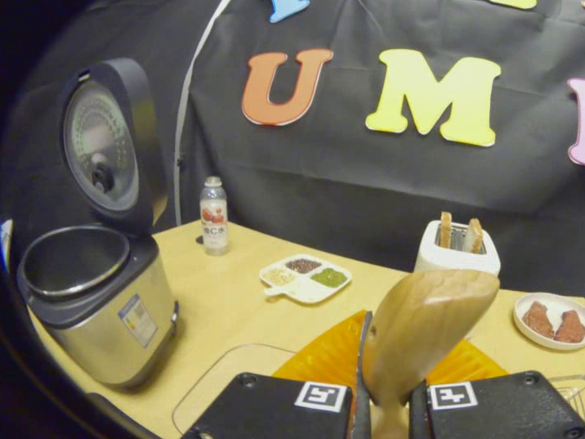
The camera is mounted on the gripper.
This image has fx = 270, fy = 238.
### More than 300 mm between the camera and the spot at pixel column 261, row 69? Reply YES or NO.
YES

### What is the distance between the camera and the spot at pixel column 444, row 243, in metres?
Around 0.367 m

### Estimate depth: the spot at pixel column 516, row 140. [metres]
Around 0.477 m

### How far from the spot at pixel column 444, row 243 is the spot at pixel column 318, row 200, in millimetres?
Around 461 mm

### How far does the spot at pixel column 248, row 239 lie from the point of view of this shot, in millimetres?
Around 768 mm

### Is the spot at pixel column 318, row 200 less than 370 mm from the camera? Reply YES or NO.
NO

